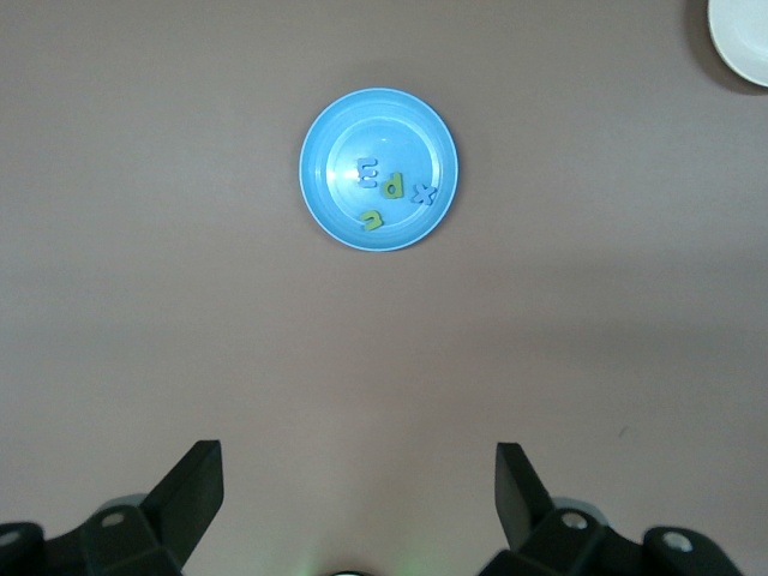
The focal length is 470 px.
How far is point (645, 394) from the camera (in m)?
0.632
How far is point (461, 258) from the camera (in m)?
0.616
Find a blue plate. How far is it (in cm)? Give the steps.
Location: (379, 162)
Edges: (379, 88), (379, 250)
Size in the image = 250 - 88 = 162 px
Actual size ≈ 19.8 cm
Depth = focal length · actual size / size in the image = 470 · 19.8 / 162 = 57.4 cm
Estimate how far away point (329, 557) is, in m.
0.711
